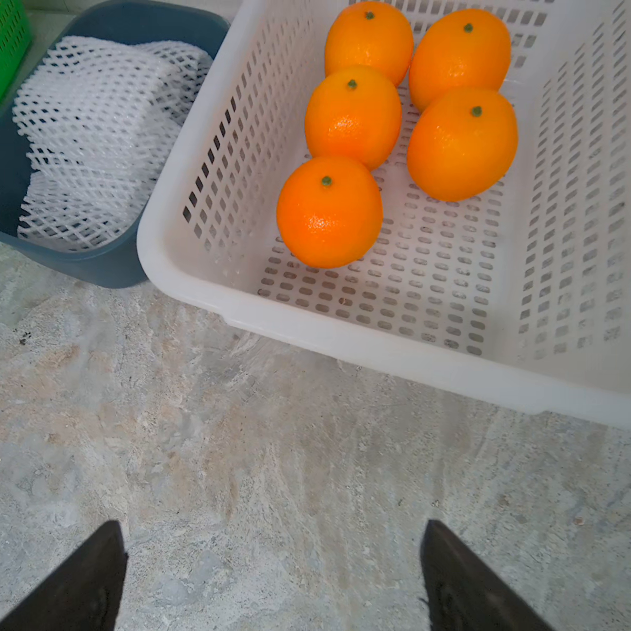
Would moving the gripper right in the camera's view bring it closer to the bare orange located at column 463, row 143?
yes
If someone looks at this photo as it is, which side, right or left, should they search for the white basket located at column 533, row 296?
right
